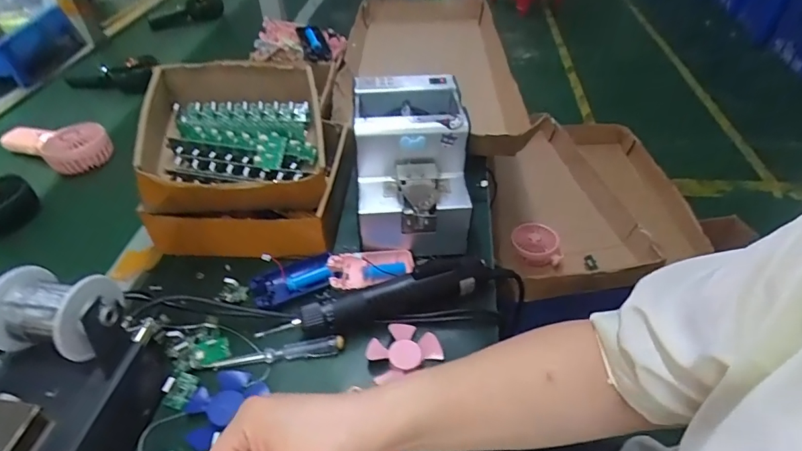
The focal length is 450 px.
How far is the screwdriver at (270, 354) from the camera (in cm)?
43.8
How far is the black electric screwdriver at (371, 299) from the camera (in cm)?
46.9
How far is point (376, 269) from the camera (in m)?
0.49
